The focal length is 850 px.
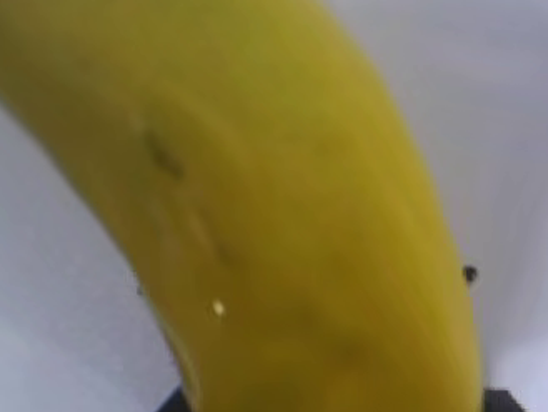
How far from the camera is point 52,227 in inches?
4.89

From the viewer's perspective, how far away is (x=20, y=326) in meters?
0.13

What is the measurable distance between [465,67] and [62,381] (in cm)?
7.6

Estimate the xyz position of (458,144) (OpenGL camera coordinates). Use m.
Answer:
(0.026, 0.009, -0.117)

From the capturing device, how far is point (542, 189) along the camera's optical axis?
11.8 cm

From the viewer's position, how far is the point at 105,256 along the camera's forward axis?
0.410 feet

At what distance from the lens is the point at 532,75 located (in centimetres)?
11.4

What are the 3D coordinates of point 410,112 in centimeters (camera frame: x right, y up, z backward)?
(1.9, 1.3, -11.6)

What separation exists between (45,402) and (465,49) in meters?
0.08

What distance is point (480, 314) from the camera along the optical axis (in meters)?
0.12

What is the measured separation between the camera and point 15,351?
132 mm

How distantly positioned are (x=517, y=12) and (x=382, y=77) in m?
0.02

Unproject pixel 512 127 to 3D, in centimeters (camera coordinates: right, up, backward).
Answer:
(3.3, 1.1, -11.6)

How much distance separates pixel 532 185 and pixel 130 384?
6.7 cm

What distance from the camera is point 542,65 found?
4.47 inches

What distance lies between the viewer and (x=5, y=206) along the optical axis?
0.12 m
